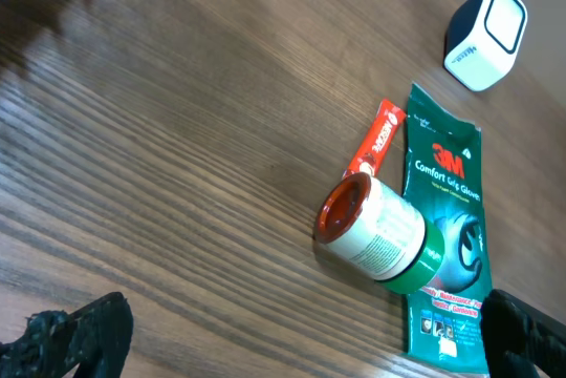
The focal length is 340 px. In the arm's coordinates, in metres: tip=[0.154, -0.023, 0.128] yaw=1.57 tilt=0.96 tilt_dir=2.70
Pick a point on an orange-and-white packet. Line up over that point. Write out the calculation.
Orange-and-white packet: at (368, 158)
Where the gripper would land: (184, 315)
Error right in the image ~ 0.151 m
Error up in the image ~ 0.146 m
Image right, in the arm's axes = (cos(yaw), sin(yaw)) = (cos(1.57), sin(1.57)) = (0.001, 1.000)
Image up, in the arm's axes = (-sin(yaw), cos(yaw)) = (-1.000, 0.001)
Move = error right * image right + error up * image up = 0.151 * (0.001, 1.000) + 0.146 * (-1.000, 0.001) = (-0.146, 0.151) m
Goal = tip + move = (0.154, -0.023) + (-0.146, 0.151) = (0.008, 0.128) m
Distance to move = sqrt((-0.146)**2 + 0.151**2) = 0.210 m
Lined up before the move (within 0.02 m)? 0.210 >= 0.02, so no
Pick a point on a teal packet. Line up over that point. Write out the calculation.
Teal packet: at (443, 159)
Where the gripper would land: (184, 315)
Error right in the image ~ 0.262 m
Error up in the image ~ 0.173 m
Image right, in the arm's axes = (cos(yaw), sin(yaw)) = (cos(1.57), sin(1.57)) = (0.001, 1.000)
Image up, in the arm's axes = (-sin(yaw), cos(yaw)) = (-1.000, 0.001)
Move = error right * image right + error up * image up = 0.262 * (0.001, 1.000) + 0.173 * (-1.000, 0.001) = (-0.173, 0.262) m
Goal = tip + move = (0.154, -0.023) + (-0.173, 0.262) = (-0.019, 0.239) m
Distance to move = sqrt((-0.173)**2 + 0.262**2) = 0.314 m
Lined up before the move (within 0.02 m)? 0.314 >= 0.02, so no
